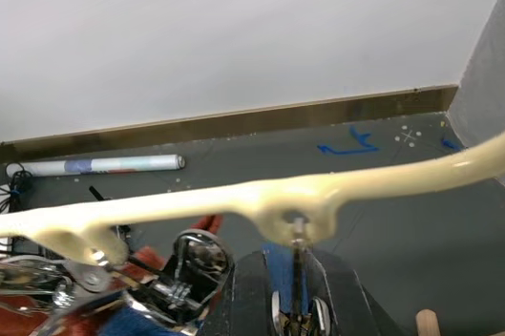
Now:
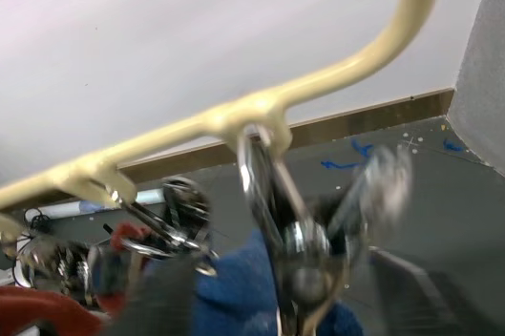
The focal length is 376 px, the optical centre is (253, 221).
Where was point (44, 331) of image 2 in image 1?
moved
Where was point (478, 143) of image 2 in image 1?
[475, 143]
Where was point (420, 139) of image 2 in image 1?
[418, 134]
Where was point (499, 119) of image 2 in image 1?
[500, 121]
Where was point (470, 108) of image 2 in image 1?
[472, 107]
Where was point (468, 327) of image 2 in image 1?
on the gripper
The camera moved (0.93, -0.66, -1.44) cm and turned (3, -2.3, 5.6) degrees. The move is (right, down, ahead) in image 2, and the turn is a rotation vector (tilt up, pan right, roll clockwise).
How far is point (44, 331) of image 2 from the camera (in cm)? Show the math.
Same point in image 1: it moved, so can't triangulate
Depth ≈ 12.7 cm
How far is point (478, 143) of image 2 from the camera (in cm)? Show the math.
Same point in image 1: (475, 143)
Lens distortion: small
With the camera's turn undone = (475, 143) rotated by (-3, 2.3, -5.6) degrees = (485, 139)
Parallax in x = 485 − 478 = 7 px, too small to triangulate
Depth ≈ 93.8 cm
